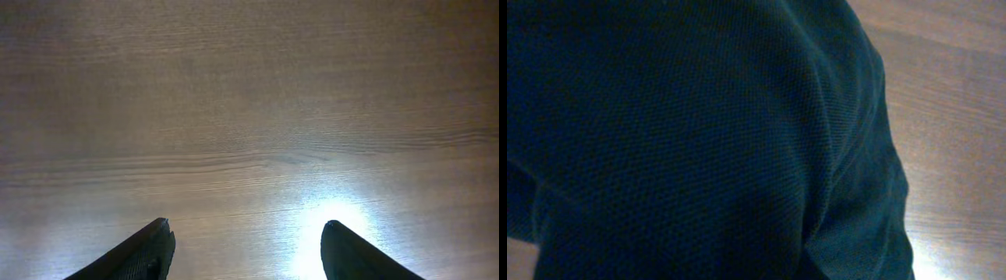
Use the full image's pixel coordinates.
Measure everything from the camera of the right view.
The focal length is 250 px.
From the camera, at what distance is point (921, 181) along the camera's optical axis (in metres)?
0.359

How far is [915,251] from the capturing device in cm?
35.9

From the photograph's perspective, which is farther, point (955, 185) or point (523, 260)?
point (955, 185)

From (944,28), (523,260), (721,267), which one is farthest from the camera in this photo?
(944,28)

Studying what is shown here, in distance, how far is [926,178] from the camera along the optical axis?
0.359 meters

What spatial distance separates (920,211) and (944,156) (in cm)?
8.7

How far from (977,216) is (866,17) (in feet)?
1.082

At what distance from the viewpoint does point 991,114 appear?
367mm

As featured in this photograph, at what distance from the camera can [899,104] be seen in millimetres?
356

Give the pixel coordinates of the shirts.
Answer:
(701, 140)

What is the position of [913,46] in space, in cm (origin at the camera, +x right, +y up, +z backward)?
(22.2, 13.5, -35.7)

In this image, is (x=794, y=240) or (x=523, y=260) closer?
(x=794, y=240)

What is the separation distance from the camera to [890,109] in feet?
1.164

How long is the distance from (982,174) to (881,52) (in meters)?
0.233

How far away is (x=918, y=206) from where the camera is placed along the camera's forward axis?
1.176 ft

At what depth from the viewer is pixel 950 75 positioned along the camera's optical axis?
1.186ft

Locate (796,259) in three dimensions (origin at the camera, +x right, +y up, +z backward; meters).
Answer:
(0.010, -0.029, -0.062)

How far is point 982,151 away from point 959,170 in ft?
0.149
